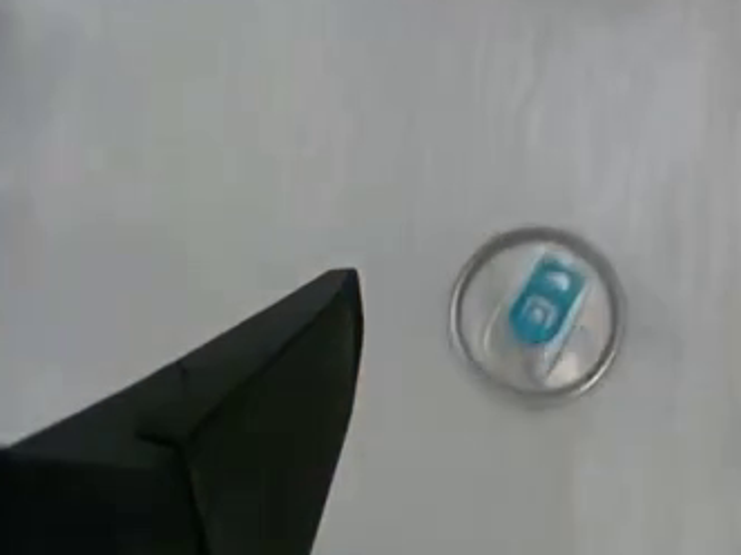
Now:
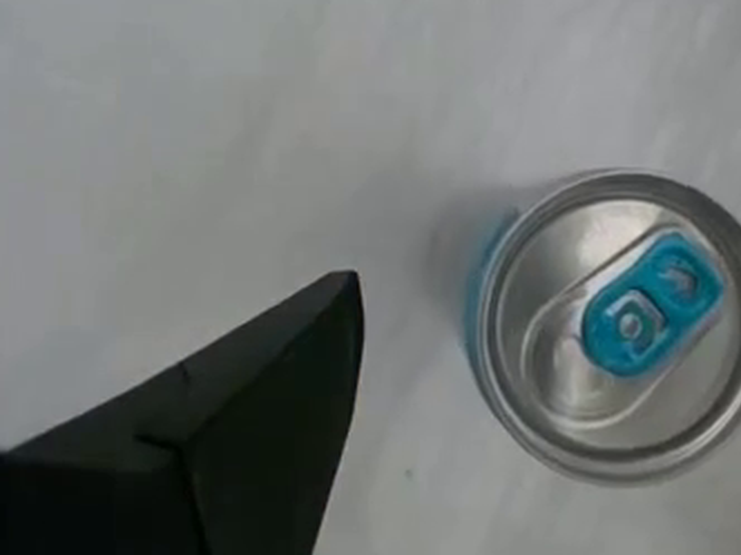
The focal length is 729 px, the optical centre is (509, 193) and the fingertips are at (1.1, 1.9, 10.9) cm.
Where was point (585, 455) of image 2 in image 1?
[537, 397]
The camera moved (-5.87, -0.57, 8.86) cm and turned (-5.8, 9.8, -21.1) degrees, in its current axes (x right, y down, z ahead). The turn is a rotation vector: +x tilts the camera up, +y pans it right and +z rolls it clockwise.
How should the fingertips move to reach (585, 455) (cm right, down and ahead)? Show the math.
Match in image 1: (537, 397)
Lens distortion: small
With the camera's turn undone = (537, 397) rotated by (5.8, -9.8, 21.1) degrees = (353, 297)
Shift in x = 353 − 585 = -232 px
Pixels from centre = 353 − 509 = -156 px
Depth = (focal length × move right − pixels from centre × move ahead) ÷ shift = (729 × (-5.87) − (-156) × 8.86) ÷ (-232) = (-4279.23 − (-1382.16)) ÷ (-232) = -2897.07 ÷ (-232) = 12.5 cm
Right of the camera = (x − centre x) × depth ÷ focal length = (585 − 509) × 12.5 ÷ 729 = 1.3 cm
Down from the camera = (y − centre y) × depth ÷ focal length = (455 − 193) × 12.5 ÷ 729 = 4.5 cm
From the fingertips = (right, down, depth) − fingertips = (1.3, 4.5, 12.5) − (1.1, 1.9, 10.9) = (0.2, 2.6, 1.6) cm
Between the fingers? no
